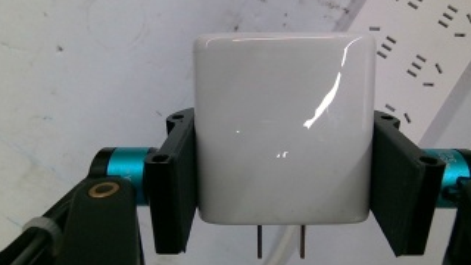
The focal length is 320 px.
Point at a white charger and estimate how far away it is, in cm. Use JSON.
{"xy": [283, 119], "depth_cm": 9.1}
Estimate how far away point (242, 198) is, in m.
0.094
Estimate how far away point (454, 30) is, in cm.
22.8
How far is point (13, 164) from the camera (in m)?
0.259
